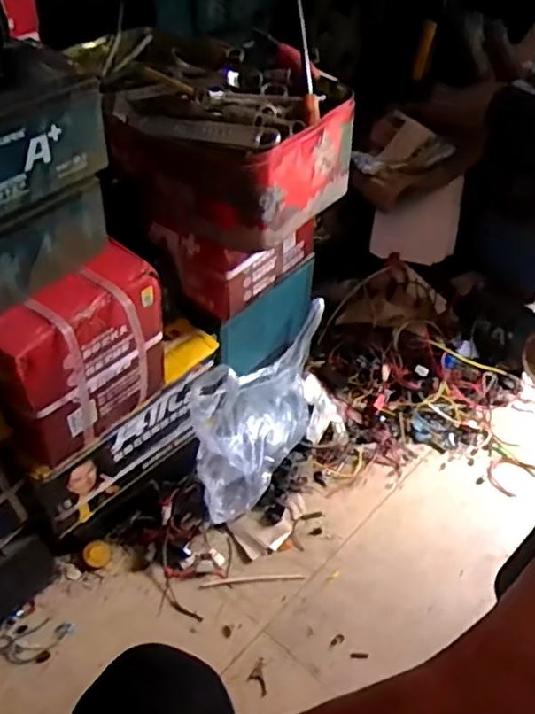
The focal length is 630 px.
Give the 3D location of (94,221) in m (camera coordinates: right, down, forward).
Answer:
(-0.188, -0.145, 0.694)

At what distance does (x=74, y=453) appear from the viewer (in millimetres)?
766

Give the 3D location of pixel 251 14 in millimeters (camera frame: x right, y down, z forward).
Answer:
(-30, -608, 1180)

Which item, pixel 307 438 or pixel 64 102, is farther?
pixel 307 438

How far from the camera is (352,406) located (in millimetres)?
1186

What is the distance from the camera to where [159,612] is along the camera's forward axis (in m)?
0.916

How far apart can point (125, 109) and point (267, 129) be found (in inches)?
9.10

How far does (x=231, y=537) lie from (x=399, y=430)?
1.246ft

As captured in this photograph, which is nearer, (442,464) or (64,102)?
(64,102)

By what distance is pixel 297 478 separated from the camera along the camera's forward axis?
1072 millimetres

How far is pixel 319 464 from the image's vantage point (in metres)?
1.107

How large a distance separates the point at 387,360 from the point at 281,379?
24.6 centimetres

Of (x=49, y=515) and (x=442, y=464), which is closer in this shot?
(x=49, y=515)

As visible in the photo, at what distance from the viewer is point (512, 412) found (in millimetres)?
1201

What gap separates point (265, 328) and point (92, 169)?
438 mm

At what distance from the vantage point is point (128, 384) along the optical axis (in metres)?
0.770

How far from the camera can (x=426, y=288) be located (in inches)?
49.83

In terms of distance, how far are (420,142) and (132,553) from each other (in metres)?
0.985

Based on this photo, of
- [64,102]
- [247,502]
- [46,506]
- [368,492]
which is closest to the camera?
[64,102]

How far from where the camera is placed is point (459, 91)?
131.7cm

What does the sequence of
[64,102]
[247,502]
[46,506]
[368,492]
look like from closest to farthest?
[64,102] < [46,506] < [247,502] < [368,492]

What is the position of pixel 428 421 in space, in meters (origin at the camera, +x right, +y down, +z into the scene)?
(0.302, 0.122, 1.178)

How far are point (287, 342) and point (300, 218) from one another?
1.067 ft
